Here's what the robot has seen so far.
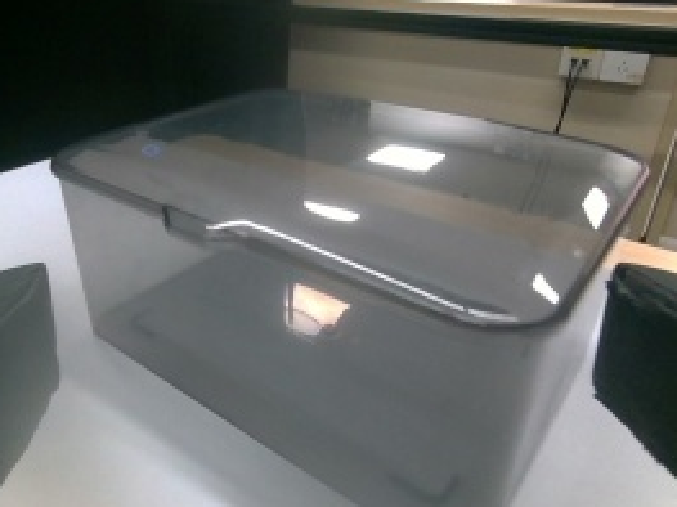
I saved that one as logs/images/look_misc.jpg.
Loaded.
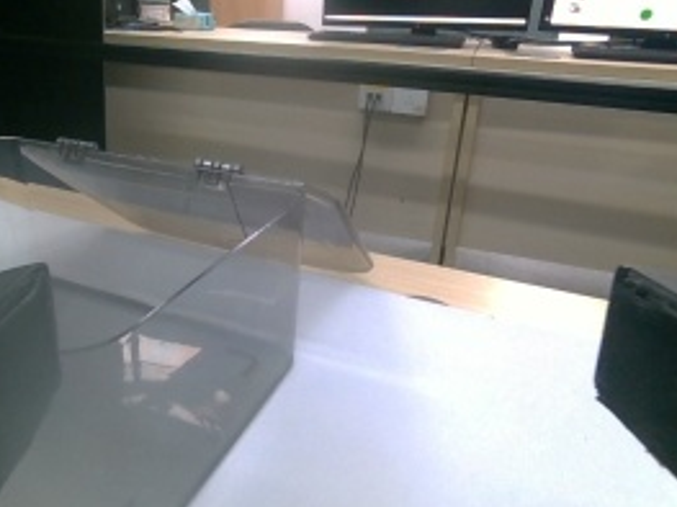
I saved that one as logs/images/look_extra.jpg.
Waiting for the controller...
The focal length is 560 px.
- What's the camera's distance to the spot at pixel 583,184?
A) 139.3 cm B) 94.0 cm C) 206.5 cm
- A
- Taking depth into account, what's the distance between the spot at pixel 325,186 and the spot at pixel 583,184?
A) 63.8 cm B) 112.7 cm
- A
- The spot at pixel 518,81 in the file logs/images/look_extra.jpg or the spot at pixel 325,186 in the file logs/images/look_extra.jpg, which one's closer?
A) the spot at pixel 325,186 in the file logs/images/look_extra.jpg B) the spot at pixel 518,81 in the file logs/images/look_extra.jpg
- B
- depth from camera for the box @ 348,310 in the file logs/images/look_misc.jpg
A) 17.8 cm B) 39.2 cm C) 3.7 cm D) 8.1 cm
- A
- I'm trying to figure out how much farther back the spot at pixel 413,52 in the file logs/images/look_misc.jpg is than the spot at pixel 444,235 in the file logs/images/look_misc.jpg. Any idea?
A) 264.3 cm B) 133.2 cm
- B
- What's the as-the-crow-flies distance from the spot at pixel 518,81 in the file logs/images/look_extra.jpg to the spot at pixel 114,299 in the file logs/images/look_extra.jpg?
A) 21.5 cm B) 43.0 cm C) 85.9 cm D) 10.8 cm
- C
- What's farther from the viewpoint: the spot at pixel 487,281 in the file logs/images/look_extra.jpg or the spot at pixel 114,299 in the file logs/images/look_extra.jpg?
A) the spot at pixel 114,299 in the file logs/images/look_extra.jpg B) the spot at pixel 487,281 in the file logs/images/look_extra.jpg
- B
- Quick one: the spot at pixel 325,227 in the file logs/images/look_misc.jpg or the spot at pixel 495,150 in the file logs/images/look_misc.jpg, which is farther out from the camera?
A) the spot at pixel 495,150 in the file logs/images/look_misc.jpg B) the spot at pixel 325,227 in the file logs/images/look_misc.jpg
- A
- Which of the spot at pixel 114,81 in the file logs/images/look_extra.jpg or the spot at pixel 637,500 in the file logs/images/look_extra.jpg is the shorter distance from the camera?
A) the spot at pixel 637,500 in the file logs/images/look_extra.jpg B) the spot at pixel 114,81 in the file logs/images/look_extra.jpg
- A
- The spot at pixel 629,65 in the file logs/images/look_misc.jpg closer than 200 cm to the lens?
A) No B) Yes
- B
